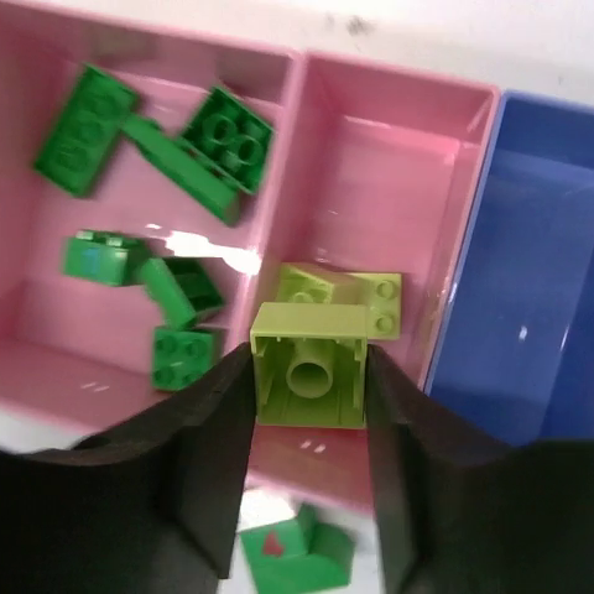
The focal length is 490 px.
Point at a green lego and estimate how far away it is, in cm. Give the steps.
Location: (79, 142)
Edge pixels: (58, 184), (114, 79)
Apparent size = √((114 − 58)² + (184 − 79)²) = 119 px
True size ≈ 6.3 cm
Depth = focal length × true size ÷ apparent size = 490 × 6.3 ÷ 119 = 25.9 cm
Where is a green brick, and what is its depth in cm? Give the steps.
Location: (99, 256)
Edge pixels: (100, 283), (111, 233)
Apparent size = √((111 − 100)² + (283 − 233)²) = 51 px
True size ≈ 2.5 cm
Depth = focal length × true size ÷ apparent size = 490 × 2.5 ÷ 51 = 24.0 cm
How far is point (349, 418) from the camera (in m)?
0.141
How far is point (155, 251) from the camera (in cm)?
26.7
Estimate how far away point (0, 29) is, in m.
0.214
